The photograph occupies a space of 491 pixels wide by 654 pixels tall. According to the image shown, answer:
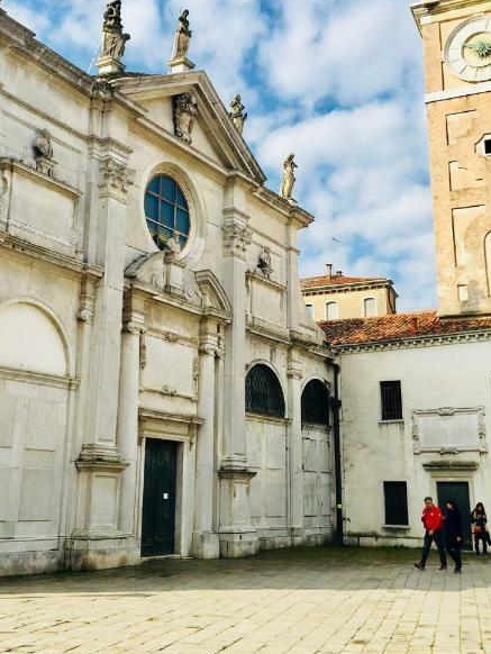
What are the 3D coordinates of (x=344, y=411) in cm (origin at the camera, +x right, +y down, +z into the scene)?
(347, 297, 2875)

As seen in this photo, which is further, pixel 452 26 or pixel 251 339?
pixel 452 26

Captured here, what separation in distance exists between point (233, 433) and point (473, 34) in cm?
1908

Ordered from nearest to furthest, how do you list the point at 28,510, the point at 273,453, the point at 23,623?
the point at 23,623 < the point at 28,510 < the point at 273,453

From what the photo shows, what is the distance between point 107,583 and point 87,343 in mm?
5302

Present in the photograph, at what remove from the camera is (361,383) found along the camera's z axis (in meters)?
28.6

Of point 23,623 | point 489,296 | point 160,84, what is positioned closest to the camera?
point 23,623

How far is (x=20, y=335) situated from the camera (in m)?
15.9

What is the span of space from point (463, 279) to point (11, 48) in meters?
18.8

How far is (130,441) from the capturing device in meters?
18.0

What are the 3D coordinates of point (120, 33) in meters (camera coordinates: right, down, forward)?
(-3.16, -7.44, 19.76)

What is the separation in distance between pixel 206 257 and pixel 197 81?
492cm

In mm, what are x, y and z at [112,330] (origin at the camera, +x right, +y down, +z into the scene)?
(-2941, 83, 17748)

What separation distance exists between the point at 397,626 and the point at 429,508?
846 cm

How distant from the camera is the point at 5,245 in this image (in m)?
15.2

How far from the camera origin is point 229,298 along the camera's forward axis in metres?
22.9

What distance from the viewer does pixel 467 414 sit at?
2645 centimetres

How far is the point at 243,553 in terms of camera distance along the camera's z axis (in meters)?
21.2

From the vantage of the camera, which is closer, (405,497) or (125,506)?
(125,506)

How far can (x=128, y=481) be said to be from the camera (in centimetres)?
1788

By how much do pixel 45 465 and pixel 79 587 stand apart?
10.7ft

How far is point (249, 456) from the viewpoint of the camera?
23151 mm

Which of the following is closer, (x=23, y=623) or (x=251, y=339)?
(x=23, y=623)
